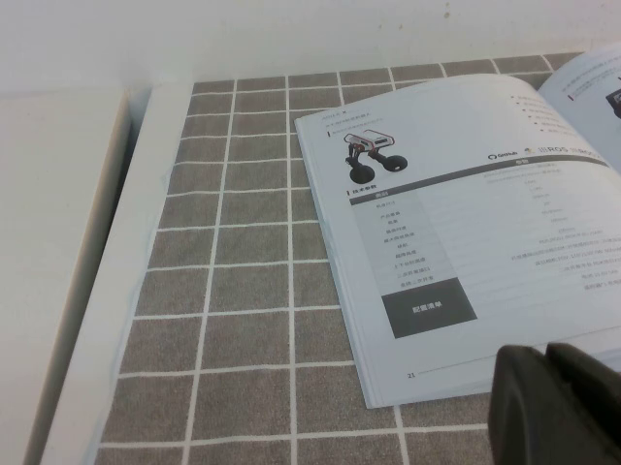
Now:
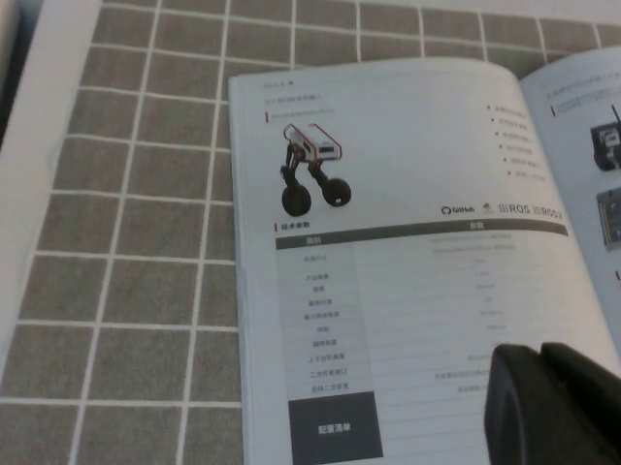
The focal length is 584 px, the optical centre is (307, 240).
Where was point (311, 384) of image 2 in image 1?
[400, 281]
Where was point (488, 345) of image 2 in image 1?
[555, 231]
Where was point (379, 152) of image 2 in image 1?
[426, 136]
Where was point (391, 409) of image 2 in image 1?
[476, 286]
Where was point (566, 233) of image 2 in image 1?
[606, 165]
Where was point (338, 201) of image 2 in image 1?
[397, 168]
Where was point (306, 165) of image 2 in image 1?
[366, 153]
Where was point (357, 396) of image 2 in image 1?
[443, 283]
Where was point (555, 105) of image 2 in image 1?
[571, 93]
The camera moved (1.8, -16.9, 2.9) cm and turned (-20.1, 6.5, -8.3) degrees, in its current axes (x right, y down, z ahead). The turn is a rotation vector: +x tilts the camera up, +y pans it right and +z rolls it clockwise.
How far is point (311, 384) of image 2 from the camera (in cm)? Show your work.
In image 1: (400, 281)
Lens distortion: small
Without the rotation = (400, 281) rotated by (20.1, -6.5, 8.3) degrees = (343, 82)
Shift in y = 82 - 384 = -302 px
Pixels from centre = 82 - 240 = -158 px
Depth = (focal length · move down - pixels from centre · move ahead) / shift = (584 · (-16.9) - (-158) · 2.9) / (-302) = (-9869.6 - (-458.2)) / (-302) = -9411.4 / (-302) = 31.2 cm
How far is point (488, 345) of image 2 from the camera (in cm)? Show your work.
In image 1: (555, 231)
Lens distortion: small
Without the rotation = (555, 231) rotated by (20.1, -6.5, 8.3) degrees = (505, 55)
Shift in y = 55 - 345 = -290 px
Pixels from centre = 55 - 240 = -185 px
Depth = (focal length · move down - pixels from centre · move ahead) / shift = (584 · (-16.9) - (-185) · 2.9) / (-290) = (-9869.6 - (-536.5)) / (-290) = -9333.1 / (-290) = 32.2 cm
